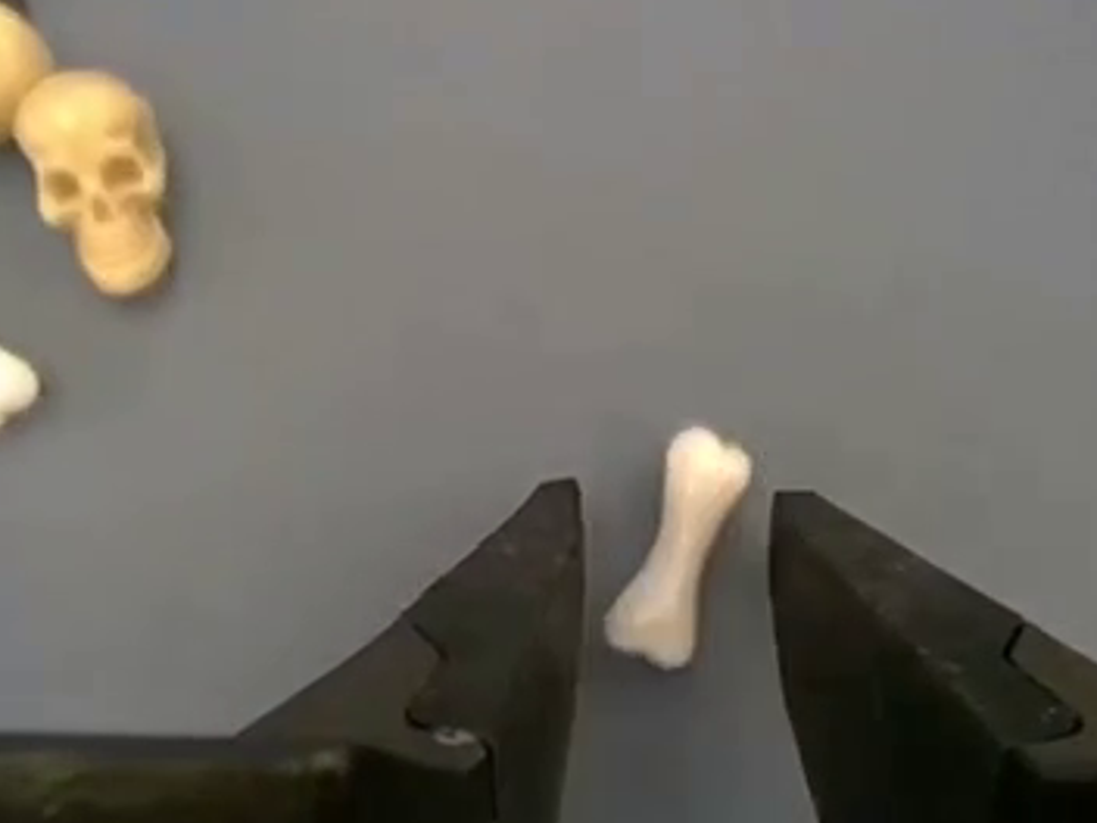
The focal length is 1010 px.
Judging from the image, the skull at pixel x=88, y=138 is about 1.0in long.
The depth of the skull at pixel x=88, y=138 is 4.2in.
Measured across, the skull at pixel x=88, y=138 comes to 0.5in.
